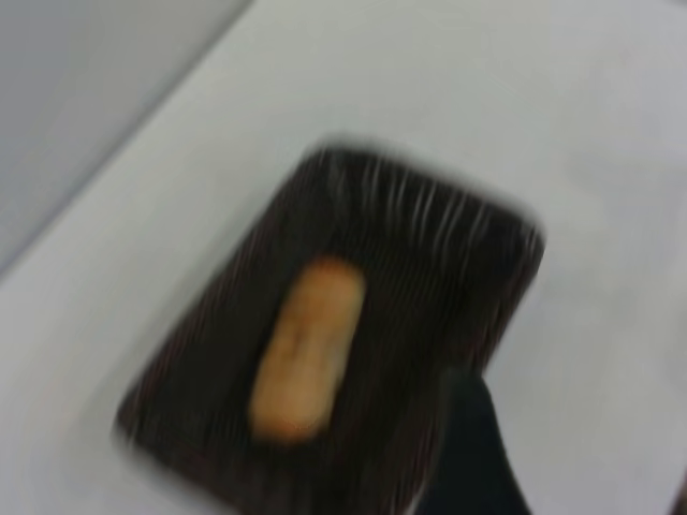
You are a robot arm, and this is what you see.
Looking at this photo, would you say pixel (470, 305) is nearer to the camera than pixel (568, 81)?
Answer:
Yes
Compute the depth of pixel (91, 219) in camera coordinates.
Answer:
Approx. 0.610 metres
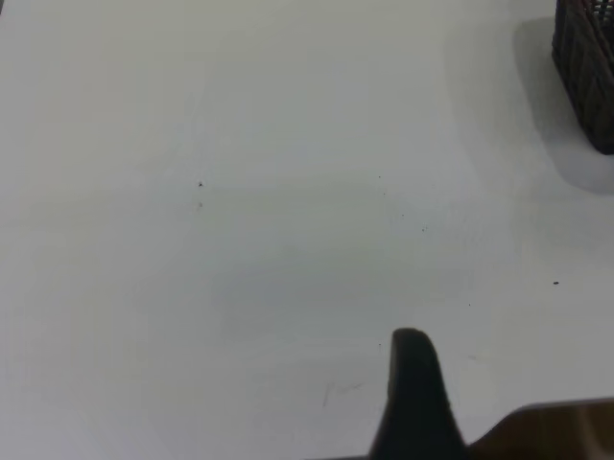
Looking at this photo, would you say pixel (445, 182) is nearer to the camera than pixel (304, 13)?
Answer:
Yes
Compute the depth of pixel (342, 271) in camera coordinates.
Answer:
Approx. 0.460 metres
